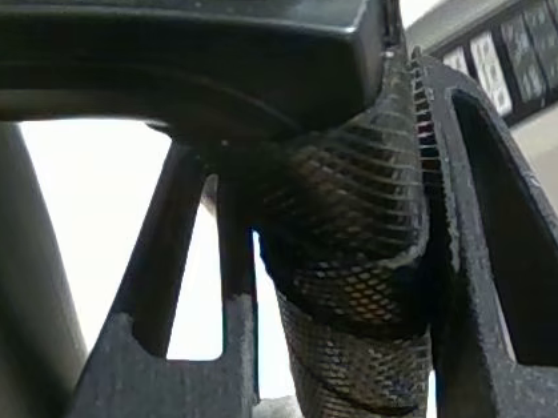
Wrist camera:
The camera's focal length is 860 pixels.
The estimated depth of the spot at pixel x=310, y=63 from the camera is 0.080 m.
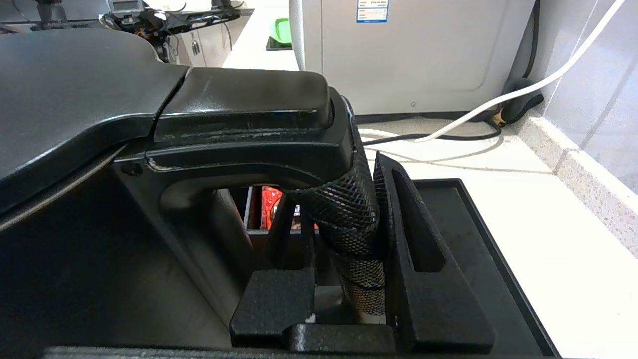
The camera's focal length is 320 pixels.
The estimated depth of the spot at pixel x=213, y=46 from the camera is 1.481 m.
